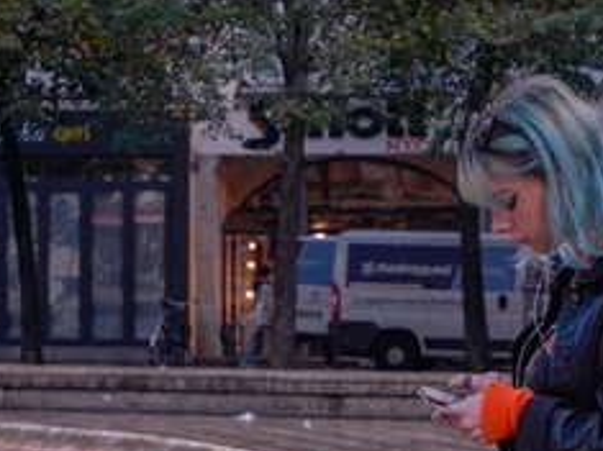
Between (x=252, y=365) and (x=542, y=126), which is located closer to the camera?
(x=542, y=126)

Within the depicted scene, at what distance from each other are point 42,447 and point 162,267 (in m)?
22.3

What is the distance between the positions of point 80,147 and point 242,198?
2.86m

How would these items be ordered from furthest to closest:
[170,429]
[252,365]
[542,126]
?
1. [252,365]
2. [170,429]
3. [542,126]

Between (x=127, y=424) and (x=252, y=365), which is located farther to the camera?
(x=252, y=365)

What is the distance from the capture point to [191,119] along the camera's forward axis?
105 feet

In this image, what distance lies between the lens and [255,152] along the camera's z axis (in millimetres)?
39162

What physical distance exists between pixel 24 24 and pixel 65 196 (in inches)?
394

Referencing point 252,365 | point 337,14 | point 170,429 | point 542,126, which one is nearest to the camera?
point 542,126

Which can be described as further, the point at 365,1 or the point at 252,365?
the point at 252,365

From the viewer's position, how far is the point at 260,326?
118 ft

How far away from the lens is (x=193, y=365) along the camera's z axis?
37304 mm

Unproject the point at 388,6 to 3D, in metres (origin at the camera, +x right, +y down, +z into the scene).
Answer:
(1.05, -2.64, 28.88)

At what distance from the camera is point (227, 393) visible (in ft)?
78.9

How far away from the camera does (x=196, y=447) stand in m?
16.0

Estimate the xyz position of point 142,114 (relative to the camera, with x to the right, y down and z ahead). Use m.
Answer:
(-2.13, -1.49, 32.00)

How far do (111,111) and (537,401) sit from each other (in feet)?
94.5

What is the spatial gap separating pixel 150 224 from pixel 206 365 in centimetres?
342

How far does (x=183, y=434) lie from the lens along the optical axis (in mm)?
20974

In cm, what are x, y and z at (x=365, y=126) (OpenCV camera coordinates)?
(106, -162, 3935)

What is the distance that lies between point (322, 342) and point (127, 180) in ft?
17.8

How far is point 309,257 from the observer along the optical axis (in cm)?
3647

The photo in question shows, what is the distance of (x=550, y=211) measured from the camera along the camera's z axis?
3695 millimetres
